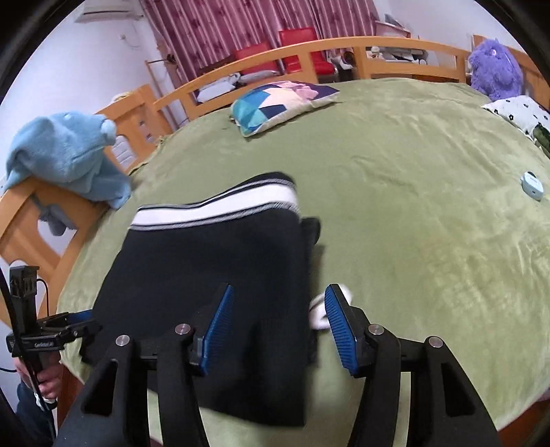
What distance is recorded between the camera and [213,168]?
0.514 m

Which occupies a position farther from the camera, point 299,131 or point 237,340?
point 299,131

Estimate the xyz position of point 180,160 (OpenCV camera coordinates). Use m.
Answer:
(-0.354, -0.267, 0.672)

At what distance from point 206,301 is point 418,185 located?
0.338 meters

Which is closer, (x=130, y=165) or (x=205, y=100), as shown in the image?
(x=130, y=165)

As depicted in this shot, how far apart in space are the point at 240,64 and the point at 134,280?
1.029 meters

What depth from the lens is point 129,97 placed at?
0.728 m

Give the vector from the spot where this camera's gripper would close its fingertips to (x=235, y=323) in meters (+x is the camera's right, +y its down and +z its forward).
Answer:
(-0.037, 0.038, 0.034)

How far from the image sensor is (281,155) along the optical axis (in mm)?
451

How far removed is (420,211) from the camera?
0.247 meters

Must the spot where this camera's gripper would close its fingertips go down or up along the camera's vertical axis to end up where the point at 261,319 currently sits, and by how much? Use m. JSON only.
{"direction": "down", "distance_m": 0.031}

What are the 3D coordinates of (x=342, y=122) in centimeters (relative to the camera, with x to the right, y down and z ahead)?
(17.0, -30.2, 49.7)

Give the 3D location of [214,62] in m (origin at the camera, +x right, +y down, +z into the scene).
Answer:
(-0.694, -1.852, 1.646)

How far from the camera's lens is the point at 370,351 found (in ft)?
0.219

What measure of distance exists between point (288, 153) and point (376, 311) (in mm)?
371

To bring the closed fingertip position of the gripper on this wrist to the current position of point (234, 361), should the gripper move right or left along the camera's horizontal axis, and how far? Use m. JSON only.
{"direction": "left", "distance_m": 0.036}

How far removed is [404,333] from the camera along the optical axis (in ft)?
0.529

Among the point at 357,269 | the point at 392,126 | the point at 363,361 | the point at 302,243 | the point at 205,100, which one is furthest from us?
the point at 205,100

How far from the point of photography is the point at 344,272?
0.228 meters

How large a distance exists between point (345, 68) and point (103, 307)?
6.725 feet

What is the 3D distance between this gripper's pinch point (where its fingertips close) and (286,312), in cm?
3.5

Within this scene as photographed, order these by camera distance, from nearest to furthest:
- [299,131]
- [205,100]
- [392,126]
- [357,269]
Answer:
1. [357,269]
2. [392,126]
3. [299,131]
4. [205,100]

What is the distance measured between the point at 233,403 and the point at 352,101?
32.07 inches

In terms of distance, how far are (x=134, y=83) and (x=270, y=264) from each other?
91.28 inches

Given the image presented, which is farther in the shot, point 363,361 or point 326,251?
point 326,251

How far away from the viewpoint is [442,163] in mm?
294

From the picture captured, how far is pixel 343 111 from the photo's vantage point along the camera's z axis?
550 mm
